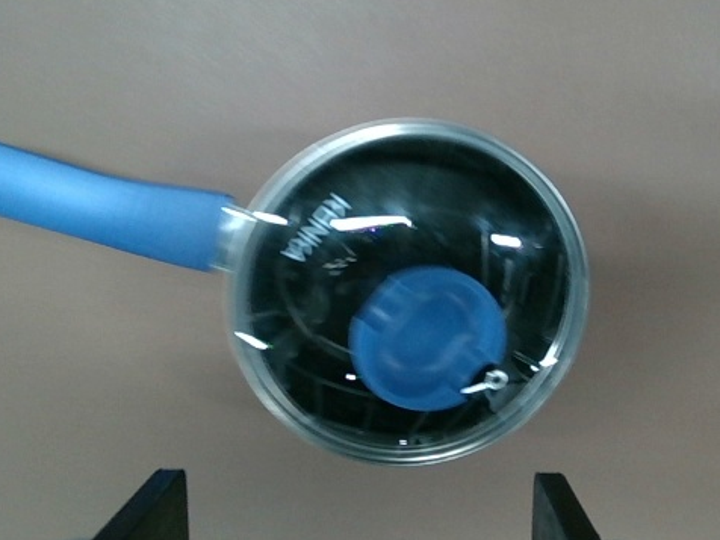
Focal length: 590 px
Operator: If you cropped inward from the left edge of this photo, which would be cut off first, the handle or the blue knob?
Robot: The handle
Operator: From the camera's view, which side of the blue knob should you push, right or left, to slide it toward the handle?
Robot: Right
